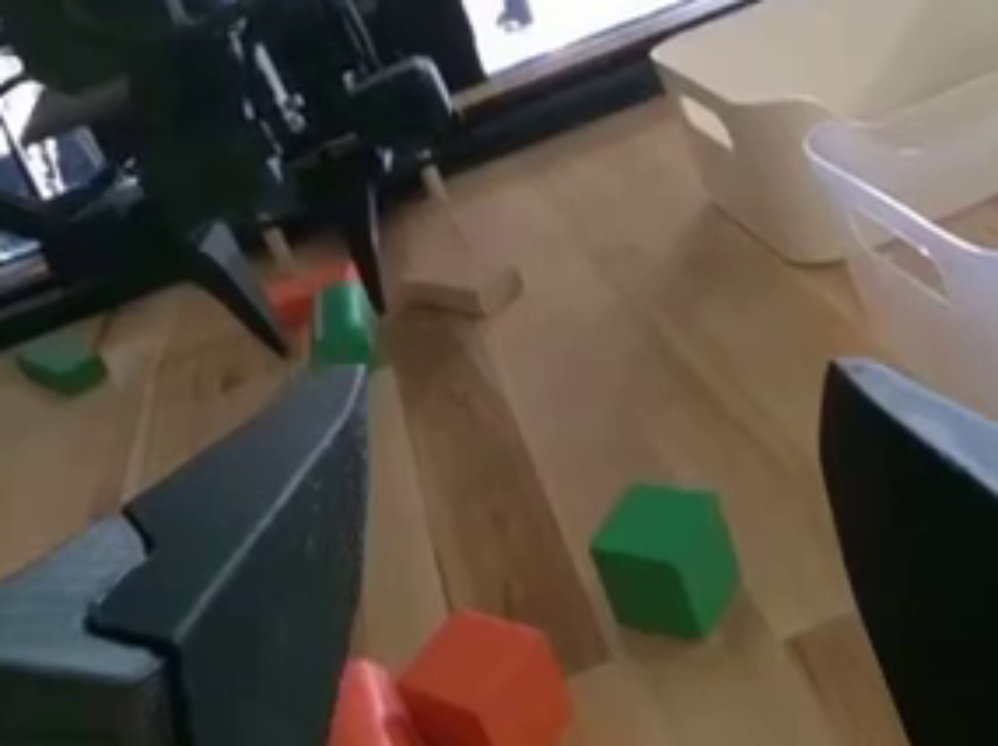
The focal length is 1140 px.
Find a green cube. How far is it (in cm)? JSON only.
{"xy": [663, 548], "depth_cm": 32.1}
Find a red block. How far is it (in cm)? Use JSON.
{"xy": [484, 681], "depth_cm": 29.6}
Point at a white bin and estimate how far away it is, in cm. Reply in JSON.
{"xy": [919, 47], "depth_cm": 61.0}
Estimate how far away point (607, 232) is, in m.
0.593
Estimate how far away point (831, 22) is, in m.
0.595
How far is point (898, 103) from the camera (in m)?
0.615
